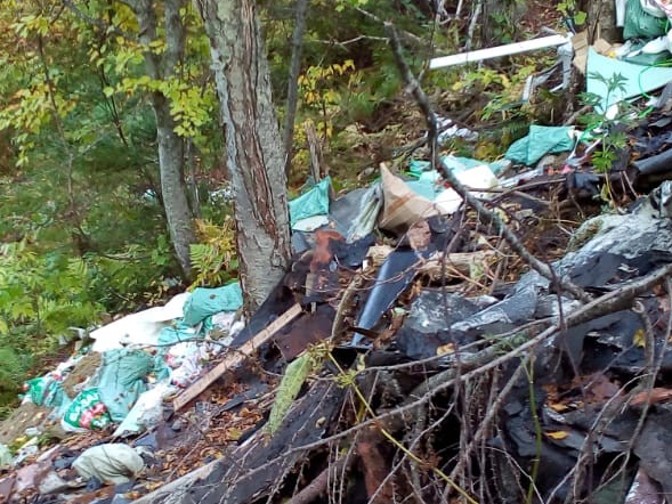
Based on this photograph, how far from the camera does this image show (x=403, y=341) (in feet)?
9.08

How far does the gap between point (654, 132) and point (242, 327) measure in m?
2.41

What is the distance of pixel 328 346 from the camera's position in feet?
9.25

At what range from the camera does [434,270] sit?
359cm

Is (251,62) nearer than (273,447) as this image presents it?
No

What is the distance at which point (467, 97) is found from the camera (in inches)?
264

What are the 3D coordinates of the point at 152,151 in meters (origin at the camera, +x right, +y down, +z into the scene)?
(-1.50, -0.81, 6.69)

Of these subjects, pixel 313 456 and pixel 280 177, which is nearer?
pixel 313 456

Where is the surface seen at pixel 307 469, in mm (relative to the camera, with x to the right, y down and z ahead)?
(-95, 721, 2621)

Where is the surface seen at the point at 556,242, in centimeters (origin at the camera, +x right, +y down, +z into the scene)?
(103, -4, 383)

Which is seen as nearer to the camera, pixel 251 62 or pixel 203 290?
pixel 251 62

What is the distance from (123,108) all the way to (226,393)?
3.39m

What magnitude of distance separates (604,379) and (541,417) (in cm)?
26

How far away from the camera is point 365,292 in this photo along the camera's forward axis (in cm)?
376

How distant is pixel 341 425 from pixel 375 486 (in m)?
0.27

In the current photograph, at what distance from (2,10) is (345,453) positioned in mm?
8845

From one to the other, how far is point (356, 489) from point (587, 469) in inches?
29.3

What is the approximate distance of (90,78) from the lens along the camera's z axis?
6.97 m

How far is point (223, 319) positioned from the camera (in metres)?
4.86

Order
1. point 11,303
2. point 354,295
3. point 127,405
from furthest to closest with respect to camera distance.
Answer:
point 11,303, point 127,405, point 354,295

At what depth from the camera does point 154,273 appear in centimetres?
636

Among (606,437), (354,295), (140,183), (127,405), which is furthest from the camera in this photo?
(140,183)

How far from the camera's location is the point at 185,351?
4.68 meters
